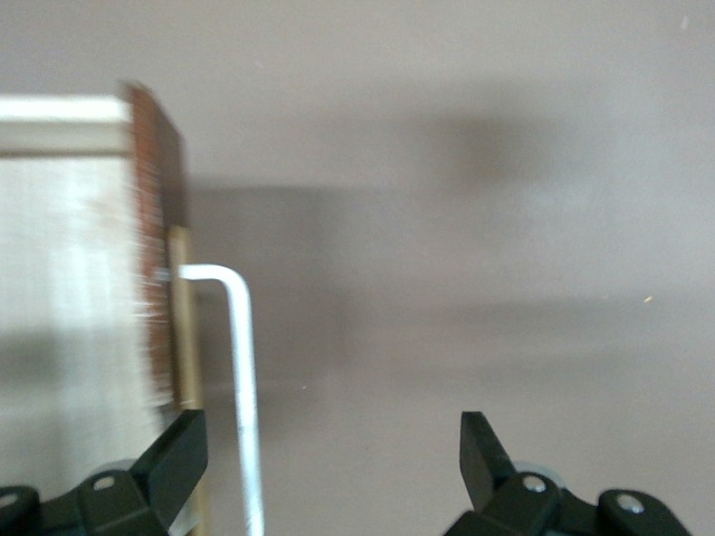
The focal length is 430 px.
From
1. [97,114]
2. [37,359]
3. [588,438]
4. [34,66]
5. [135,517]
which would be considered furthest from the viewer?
[588,438]

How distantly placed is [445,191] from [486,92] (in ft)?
0.329

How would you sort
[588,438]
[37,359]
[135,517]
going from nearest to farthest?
[135,517], [37,359], [588,438]

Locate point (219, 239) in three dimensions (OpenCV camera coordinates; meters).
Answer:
(-0.120, -0.028, 0.367)

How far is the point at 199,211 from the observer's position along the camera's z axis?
36.4cm

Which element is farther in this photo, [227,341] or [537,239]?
[537,239]

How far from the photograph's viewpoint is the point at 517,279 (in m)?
0.401

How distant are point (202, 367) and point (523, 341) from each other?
288mm

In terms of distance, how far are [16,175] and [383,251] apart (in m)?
0.261

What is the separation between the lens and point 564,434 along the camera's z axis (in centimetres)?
40.8

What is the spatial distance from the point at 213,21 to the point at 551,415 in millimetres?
464

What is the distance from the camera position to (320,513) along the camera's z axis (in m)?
0.380

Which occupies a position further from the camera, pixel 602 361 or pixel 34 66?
pixel 602 361

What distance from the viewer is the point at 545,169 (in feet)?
1.323

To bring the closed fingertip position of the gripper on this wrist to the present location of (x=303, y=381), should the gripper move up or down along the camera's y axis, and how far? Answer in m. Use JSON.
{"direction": "down", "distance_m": 0.032}

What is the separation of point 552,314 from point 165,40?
0.418m

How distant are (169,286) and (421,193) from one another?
0.248 meters

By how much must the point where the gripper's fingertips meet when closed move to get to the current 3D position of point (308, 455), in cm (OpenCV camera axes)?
(-3.5, 9.7, 21.4)

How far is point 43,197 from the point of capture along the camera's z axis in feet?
0.806

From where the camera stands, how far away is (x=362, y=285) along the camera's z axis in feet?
1.257

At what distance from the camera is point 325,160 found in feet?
1.240

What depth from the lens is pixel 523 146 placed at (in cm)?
40.0

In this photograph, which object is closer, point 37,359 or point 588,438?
point 37,359

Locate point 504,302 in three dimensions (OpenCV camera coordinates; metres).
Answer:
(0.132, 0.027, 0.399)

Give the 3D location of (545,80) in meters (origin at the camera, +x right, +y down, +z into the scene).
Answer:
(0.173, -0.180, 0.402)

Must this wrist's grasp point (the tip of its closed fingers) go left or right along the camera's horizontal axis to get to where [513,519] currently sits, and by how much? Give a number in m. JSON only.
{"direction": "right", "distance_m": 0.043}

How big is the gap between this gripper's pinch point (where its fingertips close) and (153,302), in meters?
0.099
